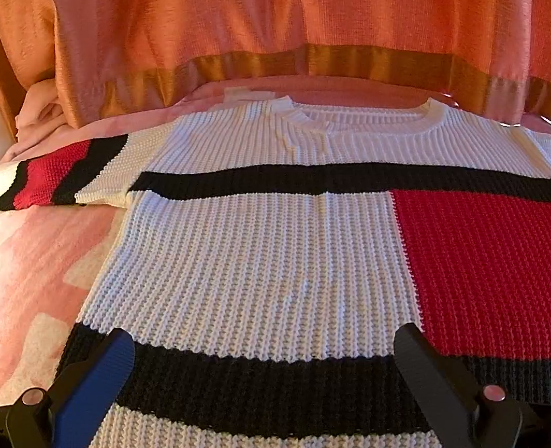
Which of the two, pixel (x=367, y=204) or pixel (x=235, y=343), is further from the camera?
Pixel (x=367, y=204).
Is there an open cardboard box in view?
No.
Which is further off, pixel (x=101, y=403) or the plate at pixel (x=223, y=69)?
Not in view.
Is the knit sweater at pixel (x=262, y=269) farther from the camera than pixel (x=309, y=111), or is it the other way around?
Pixel (x=309, y=111).
